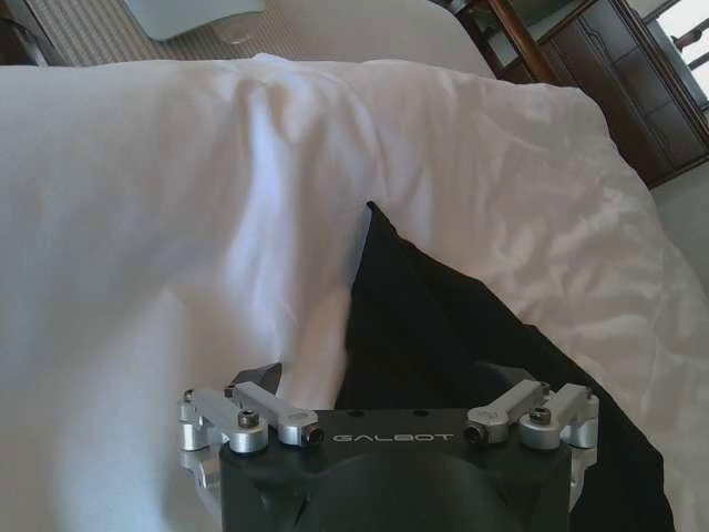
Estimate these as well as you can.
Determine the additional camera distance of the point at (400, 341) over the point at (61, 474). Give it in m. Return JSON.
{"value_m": 0.134}
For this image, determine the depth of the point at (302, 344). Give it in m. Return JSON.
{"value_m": 0.232}
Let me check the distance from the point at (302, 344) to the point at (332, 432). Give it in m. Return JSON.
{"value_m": 0.103}
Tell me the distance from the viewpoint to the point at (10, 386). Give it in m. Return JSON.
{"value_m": 0.136}
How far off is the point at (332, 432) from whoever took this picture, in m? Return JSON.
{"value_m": 0.132}
